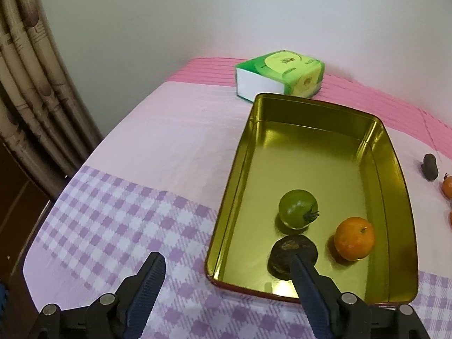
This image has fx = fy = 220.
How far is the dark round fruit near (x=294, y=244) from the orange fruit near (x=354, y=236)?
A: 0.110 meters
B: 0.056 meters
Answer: B
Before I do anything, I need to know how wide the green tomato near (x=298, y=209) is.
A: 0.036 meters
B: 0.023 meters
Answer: A
